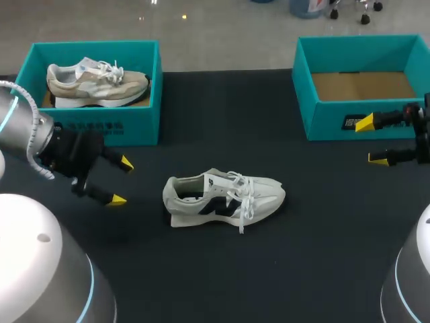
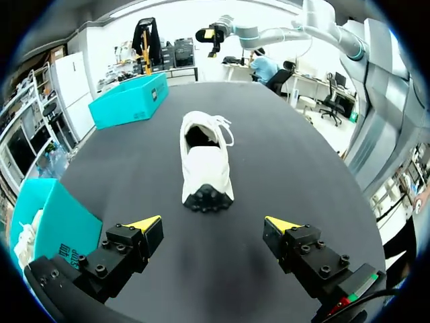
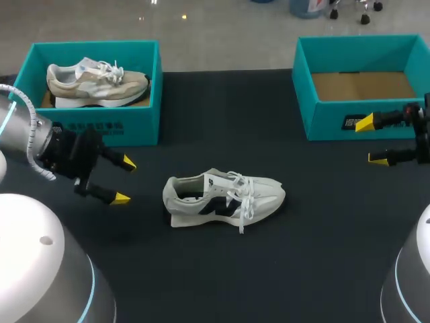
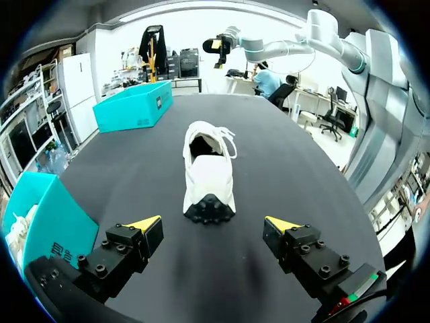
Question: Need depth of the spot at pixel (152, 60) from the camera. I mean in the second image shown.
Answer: 69.7 inches

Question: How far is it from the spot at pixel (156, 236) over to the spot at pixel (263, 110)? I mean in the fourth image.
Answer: 30.9 inches

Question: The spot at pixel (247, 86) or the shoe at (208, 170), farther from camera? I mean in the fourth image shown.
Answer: the spot at pixel (247, 86)

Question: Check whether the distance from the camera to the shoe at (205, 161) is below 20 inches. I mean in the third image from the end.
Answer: yes

